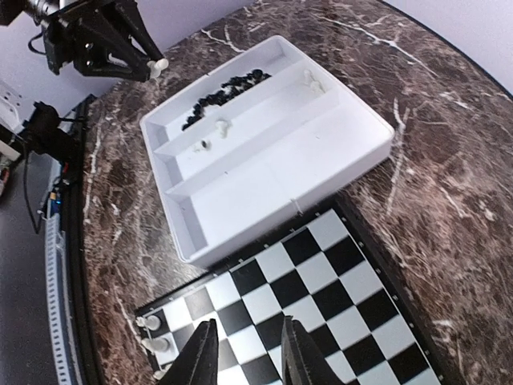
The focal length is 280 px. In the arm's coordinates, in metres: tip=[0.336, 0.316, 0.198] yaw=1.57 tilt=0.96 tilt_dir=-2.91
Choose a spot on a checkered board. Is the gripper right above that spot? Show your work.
Checkered board: at (317, 276)
Where the gripper would land: (309, 325)
Gap right in the image ~ 0.013 m
Gap up in the image ~ 0.048 m
Image right, in the arm's axes = (cos(yaw), sin(yaw)) = (cos(1.57), sin(1.57)) = (0.001, 1.000)
Image up, in the arm's axes = (-sin(yaw), cos(yaw)) = (-1.000, 0.001)
Move = gap right * image right + gap up * image up = 0.013 * (0.001, 1.000) + 0.048 * (-1.000, 0.001) = (-0.048, 0.013) m
Target = tip + move = (0.336, 0.316) + (-0.048, 0.013) = (0.288, 0.329) m
Distance to move = sqrt((-0.048)**2 + 0.013**2) = 0.050 m
Lined up (within 0.02 m)? 0.050 >= 0.02, so no
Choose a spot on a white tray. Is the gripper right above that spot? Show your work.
White tray: at (298, 142)
Where the gripper would land: (309, 325)
Gap right in the image ~ 0.007 m, ignoring height (the point only appears left of the landing spot because of the viewpoint)
Gap up in the image ~ 0.218 m
Image right, in the arm's axes = (cos(yaw), sin(yaw)) = (cos(1.57), sin(1.57)) = (0.001, 1.000)
Image up, in the arm's axes = (-sin(yaw), cos(yaw)) = (-1.000, 0.001)
Move = gap right * image right + gap up * image up = 0.007 * (0.001, 1.000) + 0.218 * (-1.000, 0.001) = (-0.218, 0.007) m
Target = tip + move = (0.336, 0.316) + (-0.218, 0.007) = (0.118, 0.323) m
Distance to move = sqrt((-0.218)**2 + 0.007**2) = 0.218 m
Lined up (within 0.02 m)? 0.218 >= 0.02, so no
